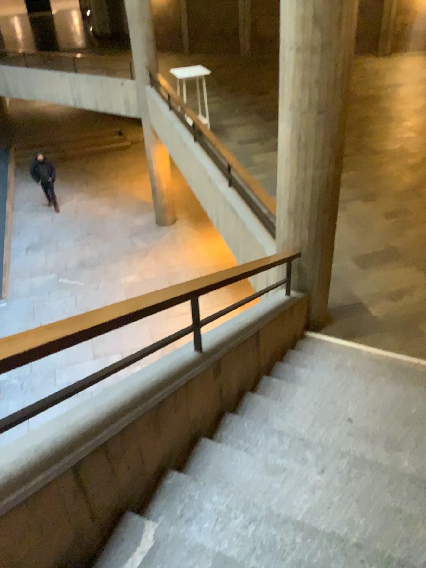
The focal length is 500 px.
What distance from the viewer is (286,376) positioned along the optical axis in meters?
3.74

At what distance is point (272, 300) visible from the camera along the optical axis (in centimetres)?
385

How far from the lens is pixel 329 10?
3.33m

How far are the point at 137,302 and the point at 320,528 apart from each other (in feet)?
4.00

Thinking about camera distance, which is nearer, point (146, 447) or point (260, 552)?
point (260, 552)

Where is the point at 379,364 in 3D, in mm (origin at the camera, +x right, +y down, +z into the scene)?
(1396, 673, 4252)

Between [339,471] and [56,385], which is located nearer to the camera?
[56,385]

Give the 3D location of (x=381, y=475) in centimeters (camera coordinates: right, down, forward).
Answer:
(85, 97, 258)

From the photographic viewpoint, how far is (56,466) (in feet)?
5.24

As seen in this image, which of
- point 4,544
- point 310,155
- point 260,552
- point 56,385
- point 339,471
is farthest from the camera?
point 310,155

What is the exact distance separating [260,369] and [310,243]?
53.2 inches

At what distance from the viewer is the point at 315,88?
3.67 meters

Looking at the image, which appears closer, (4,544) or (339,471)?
(4,544)

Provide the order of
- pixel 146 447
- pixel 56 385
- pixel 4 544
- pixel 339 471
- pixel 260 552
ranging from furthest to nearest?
1. pixel 339 471
2. pixel 146 447
3. pixel 260 552
4. pixel 56 385
5. pixel 4 544

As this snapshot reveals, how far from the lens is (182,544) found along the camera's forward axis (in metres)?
1.93

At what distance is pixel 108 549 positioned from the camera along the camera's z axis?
1.89 metres

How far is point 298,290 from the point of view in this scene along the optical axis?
4.51 metres

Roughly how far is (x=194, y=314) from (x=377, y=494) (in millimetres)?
1231

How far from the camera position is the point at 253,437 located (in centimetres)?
277

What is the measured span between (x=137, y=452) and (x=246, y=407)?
1182 mm

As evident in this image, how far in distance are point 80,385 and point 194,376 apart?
0.80 meters

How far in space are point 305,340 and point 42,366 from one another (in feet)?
10.9

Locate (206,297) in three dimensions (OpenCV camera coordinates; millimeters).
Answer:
(-38, 75, 2762)
